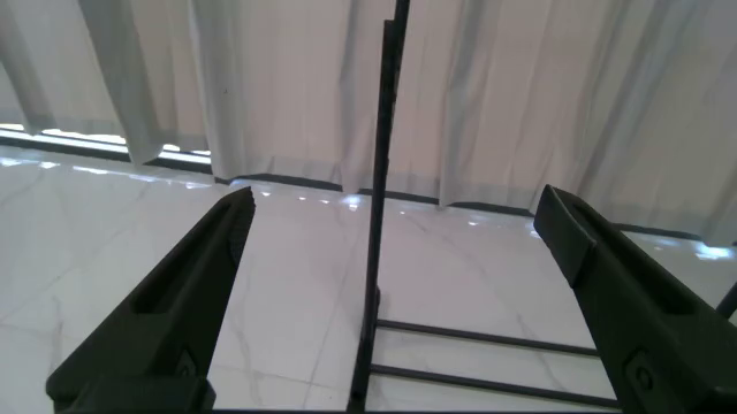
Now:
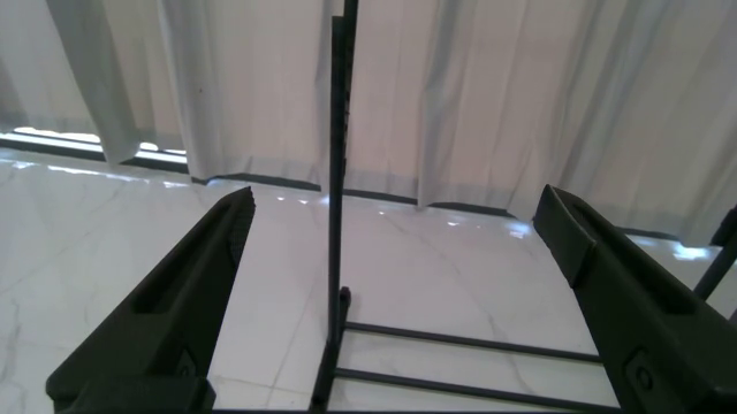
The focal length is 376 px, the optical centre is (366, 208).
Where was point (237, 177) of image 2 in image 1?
[260, 177]
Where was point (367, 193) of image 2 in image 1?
[388, 193]
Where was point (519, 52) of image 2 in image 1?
[543, 53]
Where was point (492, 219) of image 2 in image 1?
[513, 218]
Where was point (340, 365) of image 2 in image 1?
[374, 361]
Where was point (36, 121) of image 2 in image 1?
[63, 123]
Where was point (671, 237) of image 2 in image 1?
[694, 237]
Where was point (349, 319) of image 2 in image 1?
[380, 316]
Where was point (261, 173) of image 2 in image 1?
[284, 173]
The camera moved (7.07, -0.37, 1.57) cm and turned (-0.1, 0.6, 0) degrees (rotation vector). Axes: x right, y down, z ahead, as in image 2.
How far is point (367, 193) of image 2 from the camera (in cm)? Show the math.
Match in image 1: (388, 193)
Lens distortion: small
With the camera's turn undone = (388, 193) rotated by (0.1, -0.6, 0) degrees = (384, 192)
Parallax in x = 384 - 367 = 17 px
Pixels from centre = 384 - 366 = 18 px
Depth = (focal length * move right - pixels from centre * move ahead) / parallax = (376 * 7.07 - 18 * 1.57) / 17 = (2658.32 - 28.26) / 17 = 2630.06 / 17 = 154.7 cm
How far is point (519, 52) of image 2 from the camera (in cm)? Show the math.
Match in image 1: (543, 53)
Lens distortion: small
With the camera's turn undone = (543, 53) rotated by (0.1, -0.6, 0) degrees = (538, 53)
Parallax in x = 538 - 519 = 19 px
Pixels from centre = 538 - 366 = 172 px
Depth = (focal length * move right - pixels from centre * move ahead) / parallax = (376 * 7.07 - 172 * 1.57) / 19 = (2658.32 - 270.04) / 19 = 2388.28 / 19 = 125.7 cm
